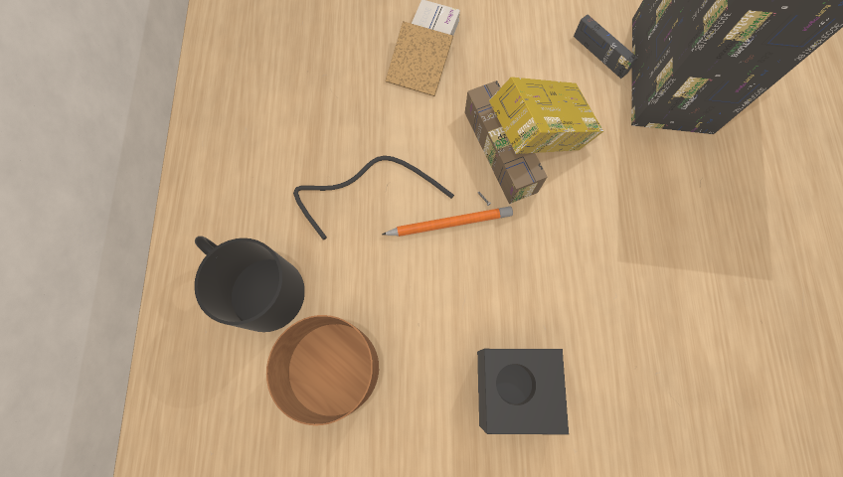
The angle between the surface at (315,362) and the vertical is 90 deg.
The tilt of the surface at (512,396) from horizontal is 0 deg.
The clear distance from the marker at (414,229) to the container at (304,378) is 4.1 in.
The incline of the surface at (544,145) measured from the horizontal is 90 deg.
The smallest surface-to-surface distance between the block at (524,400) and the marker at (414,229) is 5.4 in.
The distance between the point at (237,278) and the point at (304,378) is 5.2 in.
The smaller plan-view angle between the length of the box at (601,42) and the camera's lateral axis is 50 deg.
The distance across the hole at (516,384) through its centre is 1.4 in.
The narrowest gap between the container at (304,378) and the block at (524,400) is 4.0 in.
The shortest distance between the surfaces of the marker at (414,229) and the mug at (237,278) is 3.9 in.
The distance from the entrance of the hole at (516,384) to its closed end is 0.7 in.
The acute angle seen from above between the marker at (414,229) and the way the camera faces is 83 deg.
